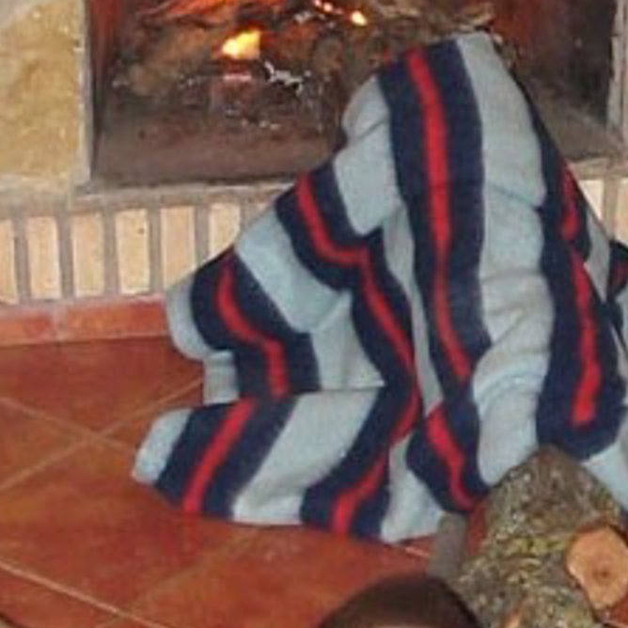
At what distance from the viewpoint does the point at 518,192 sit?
400 centimetres

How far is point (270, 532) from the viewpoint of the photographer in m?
3.85

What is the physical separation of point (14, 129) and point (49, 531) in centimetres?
66

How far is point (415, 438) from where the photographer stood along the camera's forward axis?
151 inches

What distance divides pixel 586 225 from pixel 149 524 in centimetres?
63

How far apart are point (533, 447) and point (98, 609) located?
17.8 inches

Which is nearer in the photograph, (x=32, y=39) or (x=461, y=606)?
(x=461, y=606)

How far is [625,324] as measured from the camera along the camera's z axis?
4273mm

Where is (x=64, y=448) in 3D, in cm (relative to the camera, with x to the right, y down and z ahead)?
(-27, 15, 409)

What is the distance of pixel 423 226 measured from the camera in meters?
4.00

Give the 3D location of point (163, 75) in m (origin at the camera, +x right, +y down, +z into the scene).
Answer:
(-0.19, -0.30, 4.69)

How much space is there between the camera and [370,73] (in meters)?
4.54

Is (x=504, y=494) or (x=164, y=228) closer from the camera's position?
(x=504, y=494)

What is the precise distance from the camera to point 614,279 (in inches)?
170

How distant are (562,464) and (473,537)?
0.61 ft

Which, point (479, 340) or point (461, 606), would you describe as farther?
point (479, 340)

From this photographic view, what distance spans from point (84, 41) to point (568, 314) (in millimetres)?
770

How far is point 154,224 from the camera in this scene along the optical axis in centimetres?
445

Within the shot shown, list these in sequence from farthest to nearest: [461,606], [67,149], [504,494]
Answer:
[67,149], [504,494], [461,606]

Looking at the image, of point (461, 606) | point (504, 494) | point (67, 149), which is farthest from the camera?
point (67, 149)

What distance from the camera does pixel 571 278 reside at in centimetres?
391

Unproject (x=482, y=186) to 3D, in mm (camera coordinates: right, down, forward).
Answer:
(179, -135, 3994)

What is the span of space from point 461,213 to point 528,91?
842 millimetres
